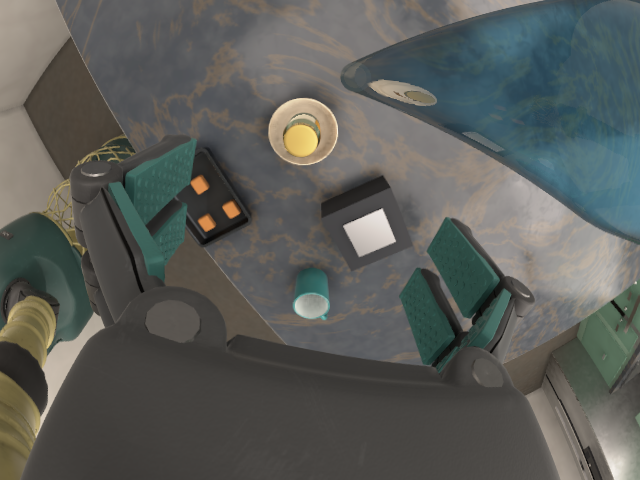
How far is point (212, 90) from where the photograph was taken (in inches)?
18.90

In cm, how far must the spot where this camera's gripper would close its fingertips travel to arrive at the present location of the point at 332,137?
41.1

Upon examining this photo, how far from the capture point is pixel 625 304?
1440 millimetres

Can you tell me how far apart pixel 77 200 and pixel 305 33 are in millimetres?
516

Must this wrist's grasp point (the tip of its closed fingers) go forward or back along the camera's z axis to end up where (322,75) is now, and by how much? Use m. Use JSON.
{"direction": "forward", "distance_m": 0.345}

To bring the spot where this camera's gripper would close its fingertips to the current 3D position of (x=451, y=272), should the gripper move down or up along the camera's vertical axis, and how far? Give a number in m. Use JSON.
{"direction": "down", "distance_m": 0.019}

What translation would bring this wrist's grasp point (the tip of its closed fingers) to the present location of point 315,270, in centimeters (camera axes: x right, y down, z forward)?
(-0.7, 7.6, 55.1)

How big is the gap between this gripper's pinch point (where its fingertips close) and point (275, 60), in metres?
0.462

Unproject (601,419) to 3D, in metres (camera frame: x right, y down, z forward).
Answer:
(2.846, 1.815, 1.575)

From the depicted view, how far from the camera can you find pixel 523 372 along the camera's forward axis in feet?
8.876

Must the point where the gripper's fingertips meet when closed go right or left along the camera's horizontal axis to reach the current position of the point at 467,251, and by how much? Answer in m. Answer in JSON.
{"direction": "right", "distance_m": 0.062}

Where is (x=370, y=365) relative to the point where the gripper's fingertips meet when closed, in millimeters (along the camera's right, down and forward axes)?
(12, 27, -82)

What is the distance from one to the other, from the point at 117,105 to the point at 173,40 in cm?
18.6

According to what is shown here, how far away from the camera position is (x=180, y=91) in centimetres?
47.6

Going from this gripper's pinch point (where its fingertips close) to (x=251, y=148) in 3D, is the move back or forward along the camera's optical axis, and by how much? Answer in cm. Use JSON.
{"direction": "forward", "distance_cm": 41.5}

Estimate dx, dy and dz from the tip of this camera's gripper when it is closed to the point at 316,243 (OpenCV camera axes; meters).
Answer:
(-0.004, 0.013, 0.529)

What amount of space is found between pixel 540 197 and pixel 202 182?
79.7 centimetres

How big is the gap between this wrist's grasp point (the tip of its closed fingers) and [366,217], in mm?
424

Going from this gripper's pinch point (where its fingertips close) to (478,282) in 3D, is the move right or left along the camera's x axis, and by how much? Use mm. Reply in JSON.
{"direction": "right", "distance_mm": 61}

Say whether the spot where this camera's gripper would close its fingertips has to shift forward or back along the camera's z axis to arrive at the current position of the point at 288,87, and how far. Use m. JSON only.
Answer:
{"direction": "forward", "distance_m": 0.355}
